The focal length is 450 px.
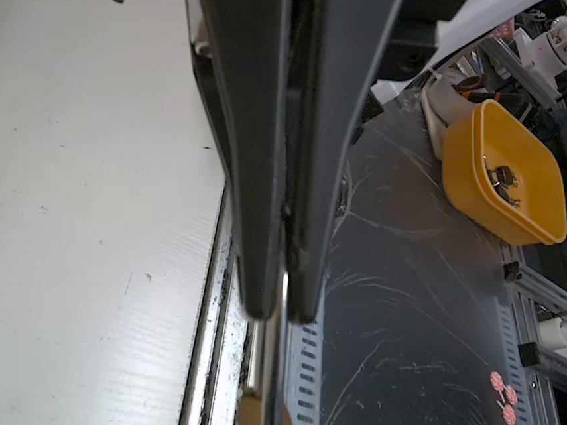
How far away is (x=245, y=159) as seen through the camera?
0.082 metres

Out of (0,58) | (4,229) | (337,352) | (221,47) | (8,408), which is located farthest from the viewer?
(337,352)

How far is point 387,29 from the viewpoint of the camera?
82mm

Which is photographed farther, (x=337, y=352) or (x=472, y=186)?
(x=472, y=186)

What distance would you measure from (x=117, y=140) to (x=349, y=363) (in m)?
0.294

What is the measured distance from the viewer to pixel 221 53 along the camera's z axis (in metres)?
0.079

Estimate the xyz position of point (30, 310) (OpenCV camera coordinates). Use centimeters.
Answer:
(-16.9, 6.1, 29.3)

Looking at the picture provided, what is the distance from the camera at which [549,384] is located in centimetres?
67.1

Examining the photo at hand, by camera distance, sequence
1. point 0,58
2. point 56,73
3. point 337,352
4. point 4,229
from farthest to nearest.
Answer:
point 337,352, point 56,73, point 0,58, point 4,229

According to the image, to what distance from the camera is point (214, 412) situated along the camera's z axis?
1.118 ft

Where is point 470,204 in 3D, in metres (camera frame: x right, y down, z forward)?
(0.279, -0.011, 0.670)

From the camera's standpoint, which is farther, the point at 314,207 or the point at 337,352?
the point at 337,352

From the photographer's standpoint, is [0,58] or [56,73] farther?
[56,73]

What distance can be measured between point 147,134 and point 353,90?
35.3 cm

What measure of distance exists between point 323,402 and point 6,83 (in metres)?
0.364

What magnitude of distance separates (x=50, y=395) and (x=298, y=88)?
283 mm

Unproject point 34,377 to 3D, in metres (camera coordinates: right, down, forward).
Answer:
(-0.160, 0.099, 0.280)

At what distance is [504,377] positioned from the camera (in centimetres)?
60.3

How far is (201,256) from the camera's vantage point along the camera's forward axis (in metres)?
0.391

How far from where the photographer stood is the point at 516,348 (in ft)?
2.132

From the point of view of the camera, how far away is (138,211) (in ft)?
1.211

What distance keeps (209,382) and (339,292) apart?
0.174 m

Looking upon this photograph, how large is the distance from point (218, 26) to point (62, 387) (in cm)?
28.4
